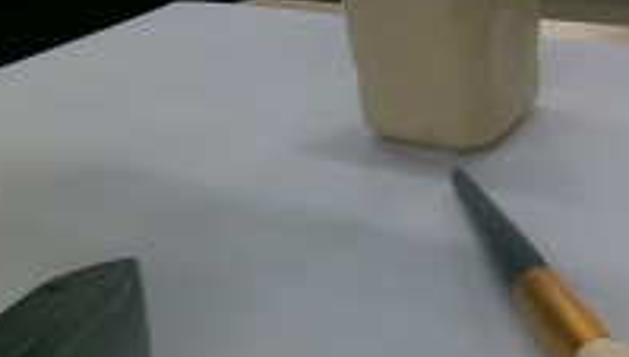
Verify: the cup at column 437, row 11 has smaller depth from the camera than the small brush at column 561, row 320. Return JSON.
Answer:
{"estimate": false}
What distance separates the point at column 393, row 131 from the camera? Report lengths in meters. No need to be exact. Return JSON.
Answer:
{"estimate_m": 0.37}
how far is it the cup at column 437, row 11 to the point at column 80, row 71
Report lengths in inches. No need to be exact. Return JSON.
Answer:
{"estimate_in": 14}
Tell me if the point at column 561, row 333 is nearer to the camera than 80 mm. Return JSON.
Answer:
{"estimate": false}
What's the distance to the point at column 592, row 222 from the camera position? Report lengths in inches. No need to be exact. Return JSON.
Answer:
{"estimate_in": 11}
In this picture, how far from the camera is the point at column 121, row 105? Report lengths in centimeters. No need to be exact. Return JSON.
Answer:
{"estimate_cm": 50}
